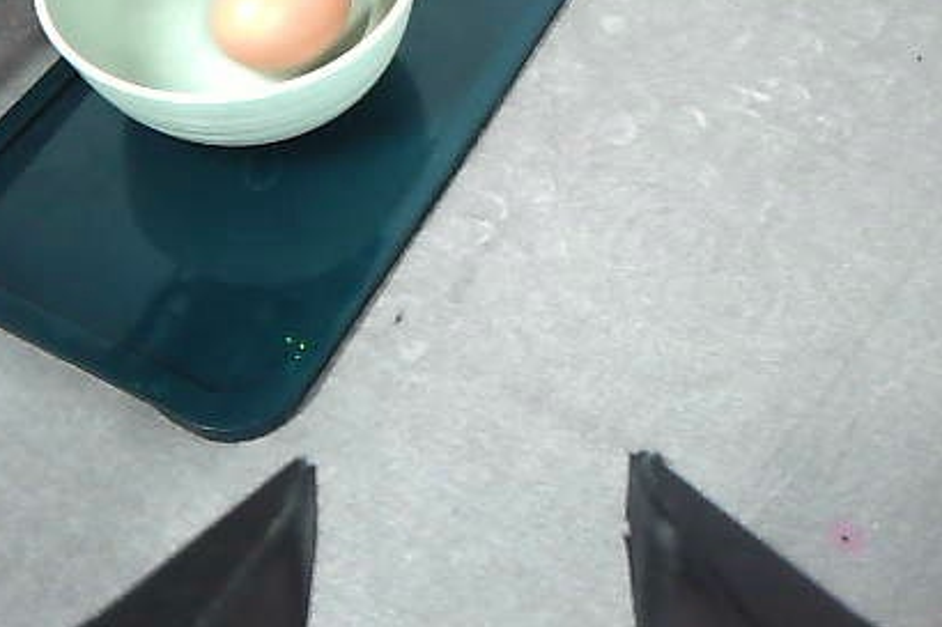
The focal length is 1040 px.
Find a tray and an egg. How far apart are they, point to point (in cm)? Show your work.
Tray: pixel (201, 274), depth: about 36.5 cm
Egg: pixel (281, 10), depth: about 36.6 cm
Difference in the image plane: about 9.7 cm
Depth difference = 36.6 - 36.5 = 0.1 cm
Total distance = sqrt(difference in the image plane^2 + depth difference^2) = sqrt(9.7^2 + 0.1^2) = 9.7 cm
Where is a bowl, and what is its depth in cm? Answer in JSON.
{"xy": [122, 3], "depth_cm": 39.0}
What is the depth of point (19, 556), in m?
0.316
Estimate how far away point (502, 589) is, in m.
0.311
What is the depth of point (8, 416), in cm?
34.0
